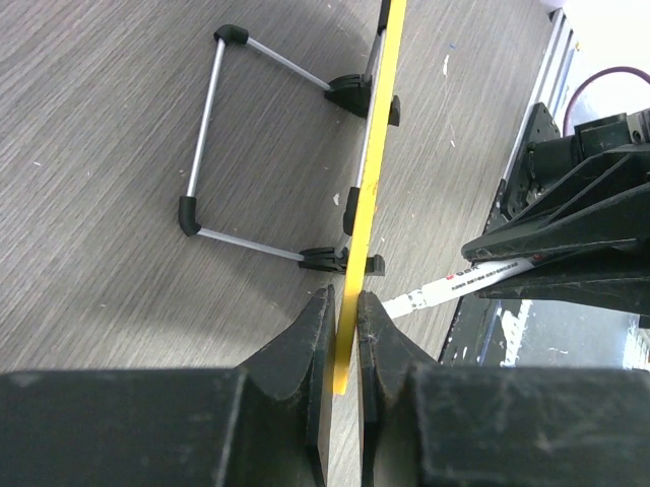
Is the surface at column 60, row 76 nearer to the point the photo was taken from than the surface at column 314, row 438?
No.
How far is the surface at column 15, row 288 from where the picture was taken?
23.8 cm.
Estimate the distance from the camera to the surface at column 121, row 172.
27.4 cm.
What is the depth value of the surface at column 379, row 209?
40.4 cm.
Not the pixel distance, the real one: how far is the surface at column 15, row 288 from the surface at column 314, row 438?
22.0 cm.
